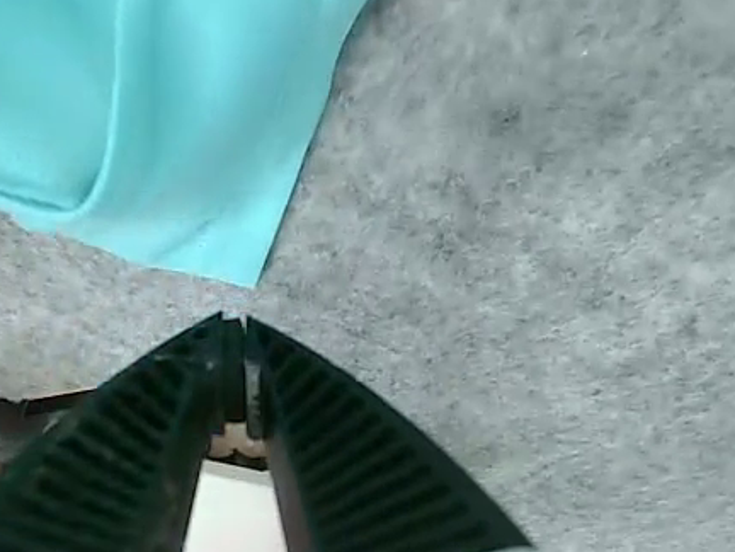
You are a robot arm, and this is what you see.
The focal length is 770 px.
Which is more close to camera, pixel x=558, y=58 or pixel x=363, y=551?
Answer:
Pretty sure it's pixel x=363, y=551.
Pixel x=320, y=457 is how far from pixel x=237, y=377 (cm)? Round it.
Answer:
roughly 3 cm
Which is nearest the camera out of pixel x=320, y=457 and pixel x=252, y=212?
Answer:
Pixel x=320, y=457 is nearer the lens.
Need the closer of pixel x=237, y=377 and pixel x=34, y=491 to the camera.
Answer:
Looks like pixel x=34, y=491.
Estimate the true distance between pixel x=252, y=212 and pixel x=312, y=493. Answer in cm. Round it.
Answer:
approx 10 cm
Straight-line distance, pixel x=558, y=58 to pixel x=34, y=491 (cm)? Round it.
Answer:
Looks like 12 cm.
camera to pixel x=312, y=493 distance pls
Answer in cm. Round it.
Answer:
About 10 cm.
